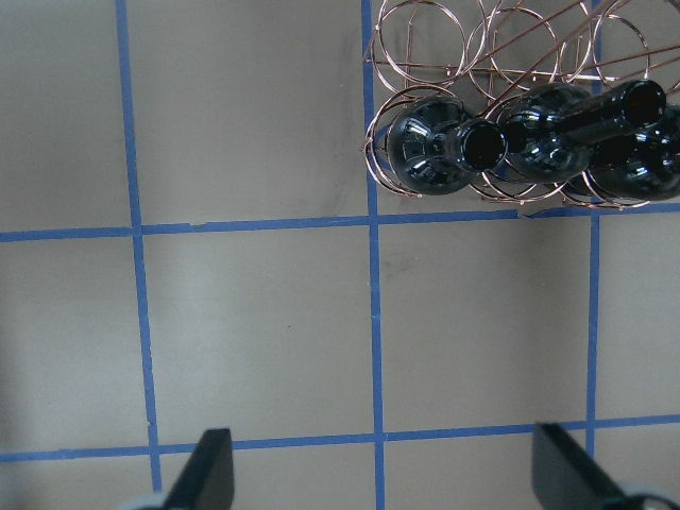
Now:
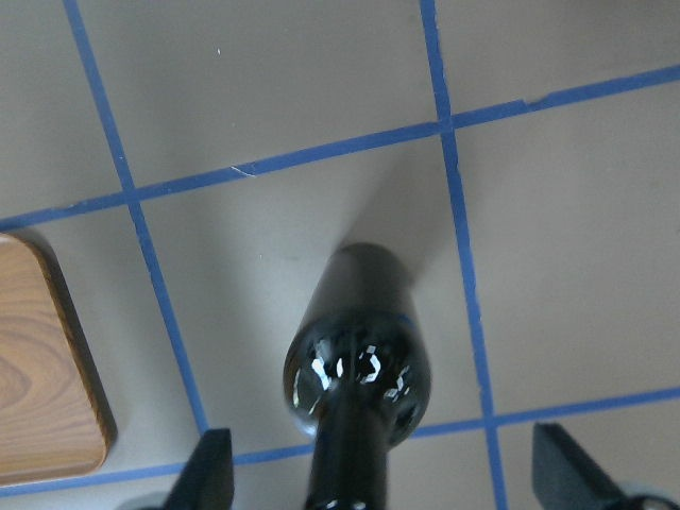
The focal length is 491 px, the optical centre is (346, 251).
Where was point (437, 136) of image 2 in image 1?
[130, 237]
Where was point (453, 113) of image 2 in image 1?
[142, 224]
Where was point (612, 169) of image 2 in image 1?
[246, 277]
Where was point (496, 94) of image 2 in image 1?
[171, 216]
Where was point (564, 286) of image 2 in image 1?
[211, 353]
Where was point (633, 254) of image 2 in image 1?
[259, 337]
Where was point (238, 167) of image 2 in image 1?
out of view
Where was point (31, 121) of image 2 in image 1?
out of view
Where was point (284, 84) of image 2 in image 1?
[27, 185]
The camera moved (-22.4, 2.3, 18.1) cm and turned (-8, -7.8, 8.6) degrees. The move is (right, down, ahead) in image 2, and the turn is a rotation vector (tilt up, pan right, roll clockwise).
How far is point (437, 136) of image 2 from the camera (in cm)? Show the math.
In image 1: (130, 237)
Lens distortion: small
Corrected for the turn = (130, 237) rotated by (8, 7.8, -8.6) degrees = (199, 197)
Parallax in x = 199 − 437 = -238 px
Pixels from centre = 199 − 346 = -147 px
Depth = (focal length × move right − pixels from centre × move ahead) ÷ parallax = (491 × (-22.4) − (-147) × 18.1) ÷ (-238) = (-10998.4 − (-2660.7)) ÷ (-238) = -8337.7 ÷ (-238) = 35.0 cm
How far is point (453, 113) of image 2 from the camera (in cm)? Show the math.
In image 1: (142, 224)
Lens distortion: small
Corrected for the turn = (142, 224) rotated by (8, 7.8, -8.6) degrees = (208, 182)
Parallax in x = 208 − 453 = -245 px
Pixels from centre = 208 − 346 = -138 px
Depth = (focal length × move right − pixels from centre × move ahead) ÷ parallax = (491 × (-22.4) − (-138) × 18.1) ÷ (-245) = (-10998.4 − (-2497.8)) ÷ (-245) = -8500.6 ÷ (-245) = 34.7 cm
